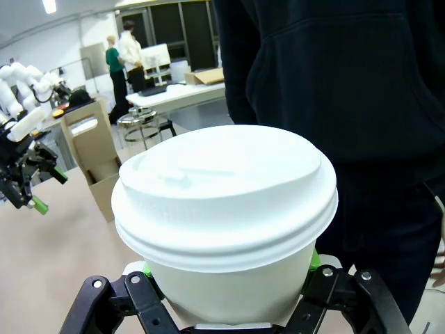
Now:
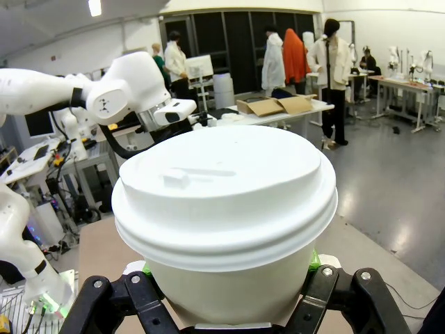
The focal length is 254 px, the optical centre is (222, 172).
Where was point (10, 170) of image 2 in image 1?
out of view
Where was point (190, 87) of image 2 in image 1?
[146, 76]
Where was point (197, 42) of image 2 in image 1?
[154, 33]
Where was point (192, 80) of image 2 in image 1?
[149, 70]
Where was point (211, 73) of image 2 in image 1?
[168, 62]
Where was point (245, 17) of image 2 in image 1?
[203, 6]
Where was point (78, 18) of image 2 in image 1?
[35, 17]
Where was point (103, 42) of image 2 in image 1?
[60, 39]
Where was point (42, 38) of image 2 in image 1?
[0, 40]
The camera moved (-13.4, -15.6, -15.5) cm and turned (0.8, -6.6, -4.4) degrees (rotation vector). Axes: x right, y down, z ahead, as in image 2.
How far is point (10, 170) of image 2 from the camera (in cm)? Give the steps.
Match in image 1: out of view, so can't triangulate
Depth by eye ~ 181.6 cm
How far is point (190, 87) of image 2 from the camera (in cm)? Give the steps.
Match in image 1: (146, 76)
Lens distortion: too large to triangulate
Depth by eye ~ 486.4 cm
